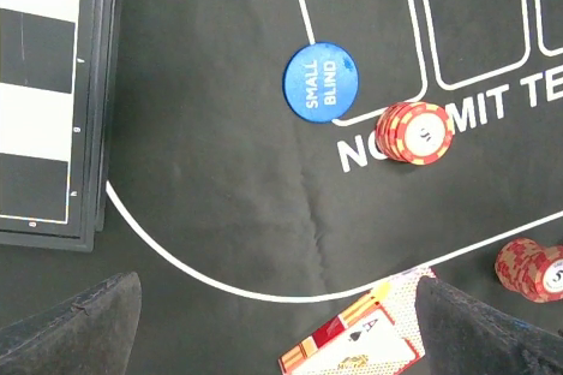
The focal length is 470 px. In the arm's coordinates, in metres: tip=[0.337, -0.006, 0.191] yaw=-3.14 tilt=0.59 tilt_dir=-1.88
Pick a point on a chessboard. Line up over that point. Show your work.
Chessboard: at (10, 13)
Spot straight below the gripper: (225, 175)
Gap right in the picture ≈ -0.107 m
Gap up in the picture ≈ 0.091 m
Picture right, in the arm's axes = (cos(yaw), sin(yaw)) = (cos(-3.14), sin(-3.14)) = (-1.000, -0.002)
Picture up, in the arm's axes = (-sin(yaw), cos(yaw)) = (0.002, -1.000)
Move = gap right × picture right + gap up × picture up = -0.107 × (-1.000, -0.002) + 0.091 × (0.002, -1.000) = (0.107, -0.091) m
Goal = tip + move = (0.337, -0.006) + (0.107, -0.091) = (0.444, -0.097) m
Length of the move = √(0.107² + (-0.091)²) = 0.140 m
Lined up before the move (within 0.02 m)? 0.140 ≥ 0.02, so no
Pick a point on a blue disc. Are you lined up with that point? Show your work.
Blue disc: at (322, 73)
Spot straight below the gripper: (225, 175)
Gap right in the picture ≈ 0.062 m
Gap up in the picture ≈ 0.065 m
Picture right, in the arm's axes = (cos(yaw), sin(yaw)) = (cos(-3.14), sin(-3.14)) = (-1.000, -0.002)
Picture up, in the arm's axes = (-sin(yaw), cos(yaw)) = (0.002, -1.000)
Move = gap right × picture right + gap up × picture up = 0.062 × (-1.000, -0.002) + 0.065 × (0.002, -1.000) = (-0.062, -0.065) m
Goal = tip + move = (0.337, -0.006) + (-0.062, -0.065) = (0.275, -0.071) m
Length of the move = √((-0.062)² + (-0.065)²) = 0.090 m
Lined up (within 0.02 m)? 0.090 ≥ 0.02, so no
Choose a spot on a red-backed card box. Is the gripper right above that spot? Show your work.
Red-backed card box: at (370, 344)
Spot straight below the gripper: (225, 175)
Gap right in the picture ≈ 0.104 m
Gap up in the picture ≈ -0.129 m
Picture right, in the arm's axes = (cos(yaw), sin(yaw)) = (cos(-3.14), sin(-3.14)) = (-1.000, -0.002)
Picture up, in the arm's axes = (-sin(yaw), cos(yaw)) = (0.002, -1.000)
Move = gap right × picture right + gap up × picture up = 0.104 × (-1.000, -0.002) + (-0.129) × (0.002, -1.000) = (-0.104, 0.129) m
Goal = tip + move = (0.337, -0.006) + (-0.104, 0.129) = (0.233, 0.123) m
Length of the move = √((-0.104)² + 0.129²) = 0.166 m
Lined up (within 0.02 m)? 0.166 ≥ 0.02, so no
